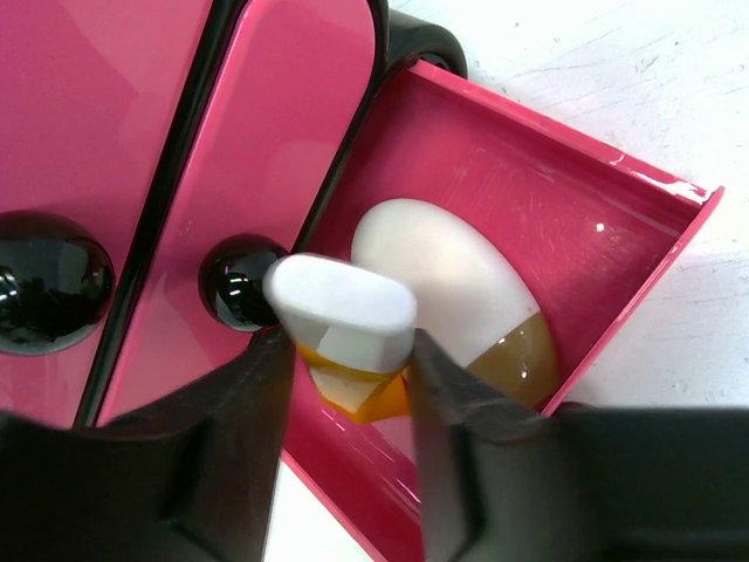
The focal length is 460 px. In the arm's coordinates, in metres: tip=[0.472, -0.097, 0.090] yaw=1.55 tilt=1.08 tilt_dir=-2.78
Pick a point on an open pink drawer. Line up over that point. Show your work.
Open pink drawer: pixel (562, 176)
Spot straight below the gripper: (349, 337)
Gap right in the picture ≈ 0.055 m
Gap up in the picture ≈ 0.058 m
Picture right, in the arm's axes = (cos(yaw), sin(yaw)) = (cos(1.55), sin(1.55)) = (0.021, 1.000)
Picture up, in the arm's axes = (-sin(yaw), cos(yaw)) = (-1.000, 0.021)
Move = gap right * picture right + gap up * picture up = 0.055 * (0.021, 1.000) + 0.058 * (-1.000, 0.021) = (-0.057, 0.056) m
Goal = tip + move = (0.472, -0.097) + (-0.057, 0.056) = (0.415, -0.041) m
Distance to move = sqrt((-0.057)^2 + 0.056^2) = 0.080 m
Lined up before moving (within 0.02 m)? 0.080 >= 0.02, so no
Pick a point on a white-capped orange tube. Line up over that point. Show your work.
White-capped orange tube: pixel (339, 307)
Spot straight below the gripper: (349, 337)
Gap right in the picture ≈ 0.019 m (measured in the arm's xy plane; from this camera angle, the point appears left of the landing spot)
Gap up in the picture ≈ 0.009 m
Picture right, in the arm's axes = (cos(yaw), sin(yaw)) = (cos(1.55), sin(1.55)) = (0.021, 1.000)
Picture up, in the arm's axes = (-sin(yaw), cos(yaw)) = (-1.000, 0.021)
Move = gap right * picture right + gap up * picture up = 0.019 * (0.021, 1.000) + 0.009 * (-1.000, 0.021) = (-0.009, 0.019) m
Goal = tip + move = (0.472, -0.097) + (-0.009, 0.019) = (0.463, -0.078) m
Distance to move = sqrt((-0.009)^2 + 0.019^2) = 0.021 m
Lined up before moving (within 0.02 m)? 0.021 >= 0.02, so no
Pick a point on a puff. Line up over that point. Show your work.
Puff: pixel (442, 279)
Spot straight below the gripper: (349, 337)
Gap right in the picture ≈ 0.018 m
Gap up in the picture ≈ 0.020 m
Picture right, in the arm's axes = (cos(yaw), sin(yaw)) = (cos(1.55), sin(1.55)) = (0.021, 1.000)
Picture up, in the arm's axes = (-sin(yaw), cos(yaw)) = (-1.000, 0.021)
Move = gap right * picture right + gap up * picture up = 0.018 * (0.021, 1.000) + 0.020 * (-1.000, 0.021) = (-0.020, 0.018) m
Goal = tip + move = (0.472, -0.097) + (-0.020, 0.018) = (0.452, -0.079) m
Distance to move = sqrt((-0.020)^2 + 0.018^2) = 0.027 m
Lined up before moving (within 0.02 m)? 0.027 >= 0.02, so no
